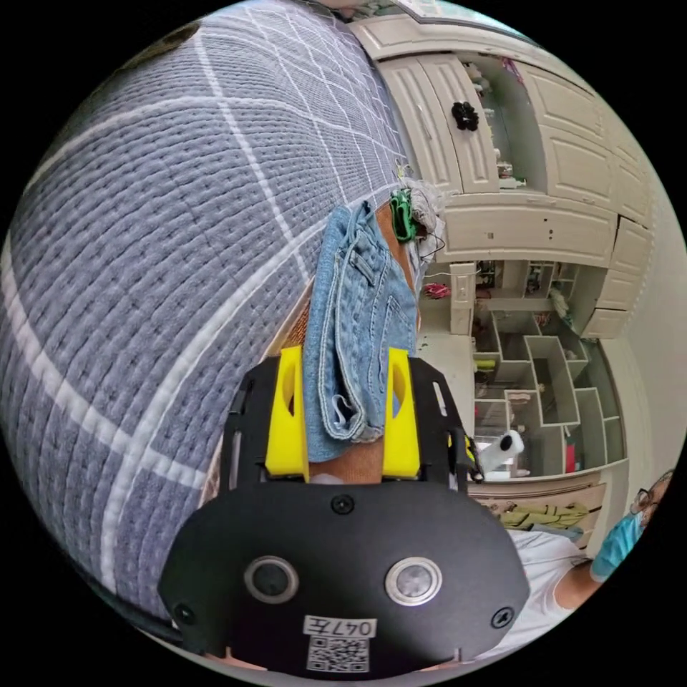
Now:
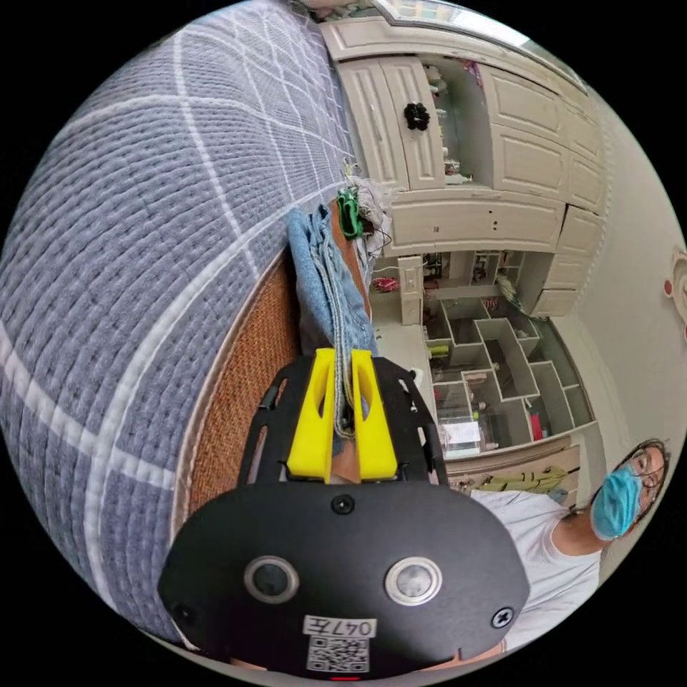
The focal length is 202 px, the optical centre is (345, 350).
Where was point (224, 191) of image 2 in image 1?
[273, 194]
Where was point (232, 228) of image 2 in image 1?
[283, 232]
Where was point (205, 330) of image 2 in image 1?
[252, 336]
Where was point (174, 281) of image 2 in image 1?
[221, 287]
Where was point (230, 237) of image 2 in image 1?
[281, 242]
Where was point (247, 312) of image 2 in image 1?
[293, 319]
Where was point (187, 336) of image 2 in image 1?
[233, 343]
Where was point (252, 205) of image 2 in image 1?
[304, 208]
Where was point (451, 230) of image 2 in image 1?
[505, 237]
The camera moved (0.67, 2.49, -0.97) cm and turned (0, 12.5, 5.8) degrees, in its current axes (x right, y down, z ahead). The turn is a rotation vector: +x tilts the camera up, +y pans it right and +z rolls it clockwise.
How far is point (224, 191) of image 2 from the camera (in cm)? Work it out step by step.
In image 1: (273, 194)
Lens distortion: too large to triangulate
Estimated depth ≈ 24.1 cm
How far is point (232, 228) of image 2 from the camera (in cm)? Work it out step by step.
In image 1: (283, 232)
Lens distortion: too large to triangulate
Estimated depth ≈ 27.5 cm
